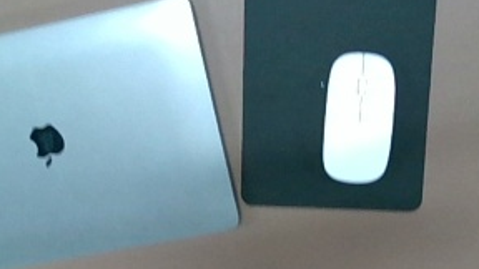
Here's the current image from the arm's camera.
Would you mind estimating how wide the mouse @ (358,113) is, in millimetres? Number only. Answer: 59
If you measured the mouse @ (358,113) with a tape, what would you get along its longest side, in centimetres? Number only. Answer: 11.7
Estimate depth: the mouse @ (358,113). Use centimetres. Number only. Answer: 56.3
